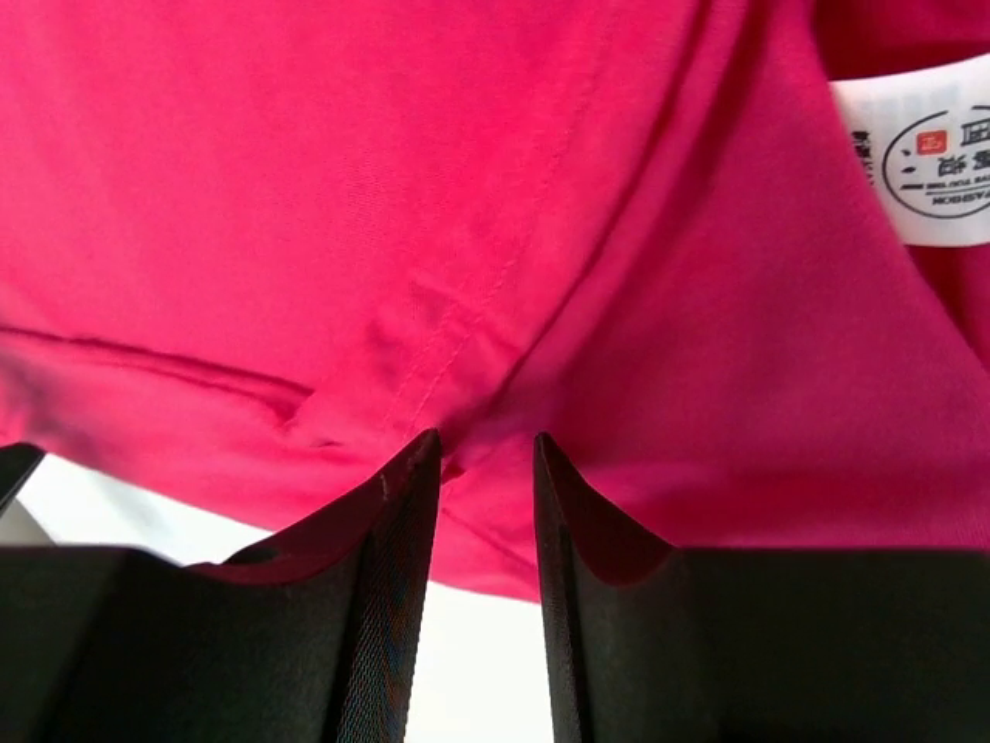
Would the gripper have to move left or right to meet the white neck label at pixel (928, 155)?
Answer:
right
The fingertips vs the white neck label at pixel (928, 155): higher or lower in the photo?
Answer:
lower
